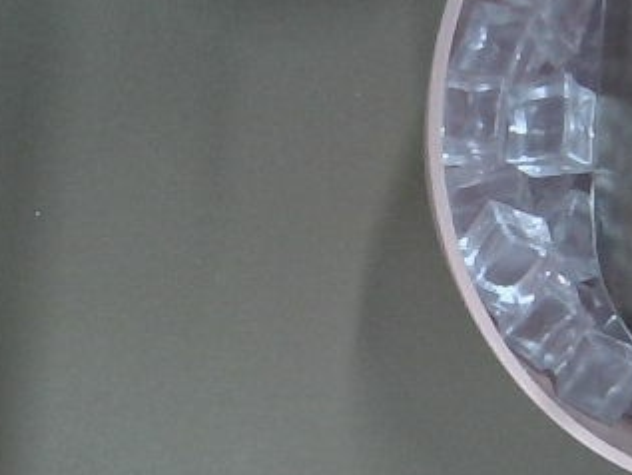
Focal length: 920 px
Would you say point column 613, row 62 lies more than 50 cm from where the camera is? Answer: no
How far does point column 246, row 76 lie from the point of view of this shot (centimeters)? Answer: 32.3 cm
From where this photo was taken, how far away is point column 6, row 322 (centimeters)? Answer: 31.4 cm
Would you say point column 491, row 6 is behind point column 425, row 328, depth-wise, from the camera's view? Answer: no
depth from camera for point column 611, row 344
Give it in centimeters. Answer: 26.6 cm
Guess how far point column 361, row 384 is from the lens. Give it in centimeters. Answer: 32.7 cm
